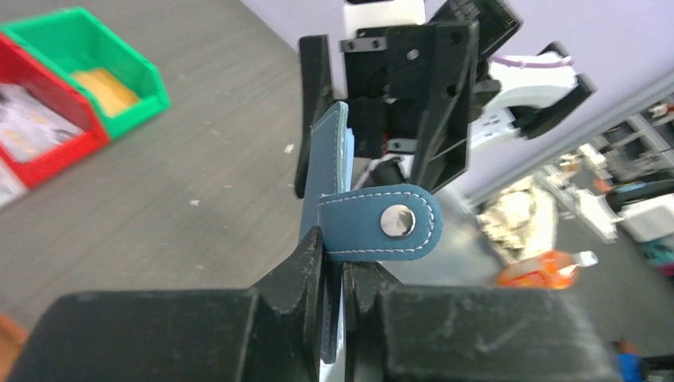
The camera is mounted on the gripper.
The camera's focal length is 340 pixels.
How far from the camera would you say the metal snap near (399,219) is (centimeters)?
approximately 9.8 centimeters
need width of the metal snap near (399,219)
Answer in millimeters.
approximately 10 millimeters
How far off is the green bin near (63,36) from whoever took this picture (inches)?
approximately 20.2 inches
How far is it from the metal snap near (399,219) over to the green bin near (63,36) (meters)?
approximately 0.645 meters
